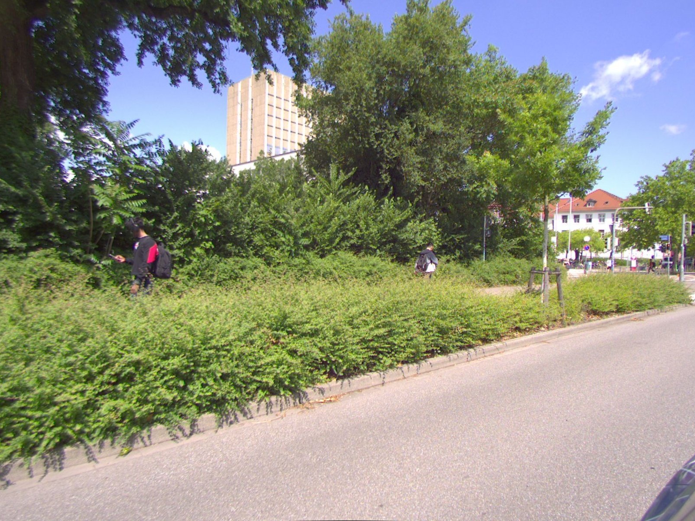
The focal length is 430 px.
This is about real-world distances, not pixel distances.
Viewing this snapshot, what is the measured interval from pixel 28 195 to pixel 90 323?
6.36 m

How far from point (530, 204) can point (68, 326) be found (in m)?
22.6

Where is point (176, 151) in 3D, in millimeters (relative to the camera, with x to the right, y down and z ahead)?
(-4495, -2749, 11297)

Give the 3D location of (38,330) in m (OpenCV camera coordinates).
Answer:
(-2.55, 0.55, 3.56)

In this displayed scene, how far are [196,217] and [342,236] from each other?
20.4ft

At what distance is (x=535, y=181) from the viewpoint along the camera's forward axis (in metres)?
9.41

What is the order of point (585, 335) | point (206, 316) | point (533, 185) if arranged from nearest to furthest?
point (206, 316)
point (585, 335)
point (533, 185)

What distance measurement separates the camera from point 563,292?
391 inches

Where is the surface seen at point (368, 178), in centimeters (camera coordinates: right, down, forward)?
(90, -346, 1887)

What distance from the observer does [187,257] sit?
10.5 meters

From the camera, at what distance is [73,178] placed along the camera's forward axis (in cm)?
983

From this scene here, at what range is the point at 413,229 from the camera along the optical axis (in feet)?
54.5

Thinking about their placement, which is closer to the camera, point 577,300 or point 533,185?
point 533,185

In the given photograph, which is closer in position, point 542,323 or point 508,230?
point 542,323

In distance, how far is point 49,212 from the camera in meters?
8.42

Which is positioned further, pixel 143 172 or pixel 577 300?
pixel 577 300

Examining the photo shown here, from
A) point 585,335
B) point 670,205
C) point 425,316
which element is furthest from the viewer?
point 670,205

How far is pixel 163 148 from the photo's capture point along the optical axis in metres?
9.78

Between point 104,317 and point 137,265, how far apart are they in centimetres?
215

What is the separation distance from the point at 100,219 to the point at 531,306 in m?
9.08

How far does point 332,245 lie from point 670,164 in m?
46.9

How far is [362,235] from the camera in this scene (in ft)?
49.0

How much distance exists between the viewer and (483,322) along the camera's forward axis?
6.50 metres
